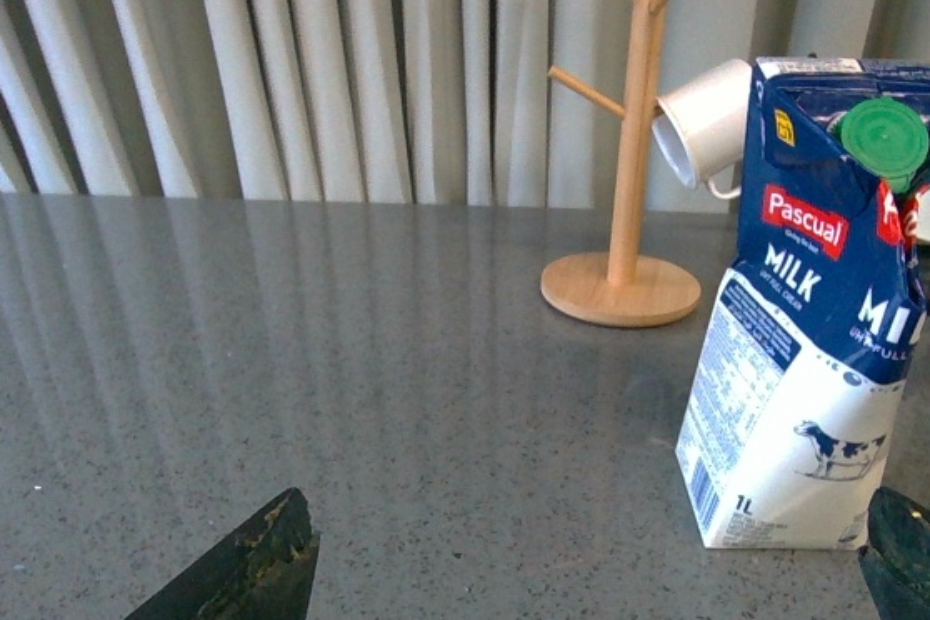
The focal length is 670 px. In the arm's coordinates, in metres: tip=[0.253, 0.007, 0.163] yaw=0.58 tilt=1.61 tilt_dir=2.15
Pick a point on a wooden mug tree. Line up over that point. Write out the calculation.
Wooden mug tree: pixel (627, 134)
Going straight down, the gripper lands: below the picture
Gap right in the picture ~ 0.073 m
Gap up in the picture ~ 0.410 m
Picture right, in the arm's axes = (cos(yaw), sin(yaw)) = (cos(0.58), sin(0.58)) = (0.836, 0.548)
Picture up, in the arm's axes = (-sin(yaw), cos(yaw)) = (-0.548, 0.836)
Move = gap right * picture right + gap up * picture up = 0.073 * (0.836, 0.548) + 0.410 * (-0.548, 0.836) = (-0.164, 0.383) m
Target = tip + move = (0.253, 0.007) + (-0.164, 0.383) = (0.089, 0.390) m
Length of the move = sqrt((-0.164)**2 + 0.383**2) = 0.417 m
Already lined up (within 0.02 m)? 0.417 >= 0.02, so no
